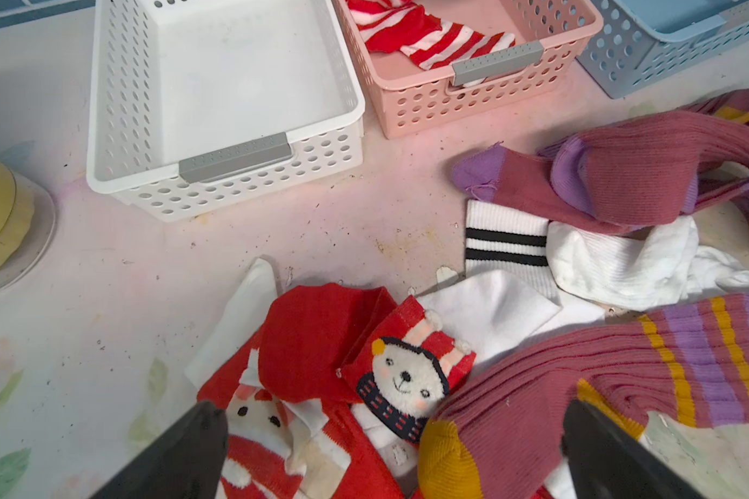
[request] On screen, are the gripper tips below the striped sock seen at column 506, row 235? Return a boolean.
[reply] true
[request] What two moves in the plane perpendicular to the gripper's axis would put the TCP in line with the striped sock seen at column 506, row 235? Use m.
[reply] 0.099m right; 0.085m down
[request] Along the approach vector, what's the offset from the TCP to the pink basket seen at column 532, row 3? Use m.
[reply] approximately 0.378m
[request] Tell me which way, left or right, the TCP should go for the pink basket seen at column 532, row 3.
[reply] right
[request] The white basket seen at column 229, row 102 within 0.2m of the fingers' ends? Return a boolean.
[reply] false
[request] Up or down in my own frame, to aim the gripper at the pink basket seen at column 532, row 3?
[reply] up
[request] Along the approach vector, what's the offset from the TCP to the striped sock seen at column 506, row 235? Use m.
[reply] approximately 0.211m
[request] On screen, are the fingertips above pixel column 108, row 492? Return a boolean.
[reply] true
